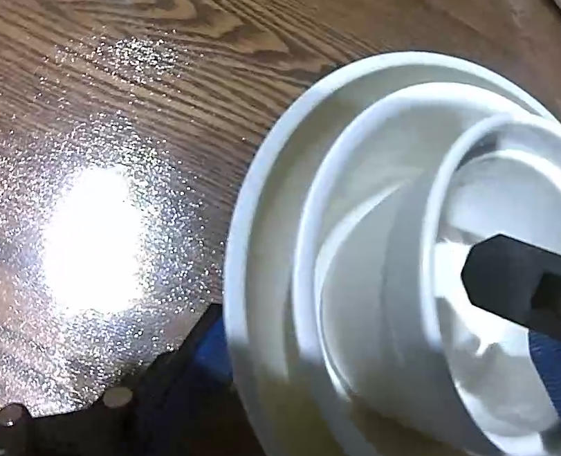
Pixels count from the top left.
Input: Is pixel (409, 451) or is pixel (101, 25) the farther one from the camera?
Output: pixel (101, 25)
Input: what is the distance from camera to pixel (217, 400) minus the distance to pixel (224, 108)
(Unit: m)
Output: -0.029
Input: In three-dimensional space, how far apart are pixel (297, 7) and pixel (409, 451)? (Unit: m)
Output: 0.178
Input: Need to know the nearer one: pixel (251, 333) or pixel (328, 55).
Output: pixel (251, 333)
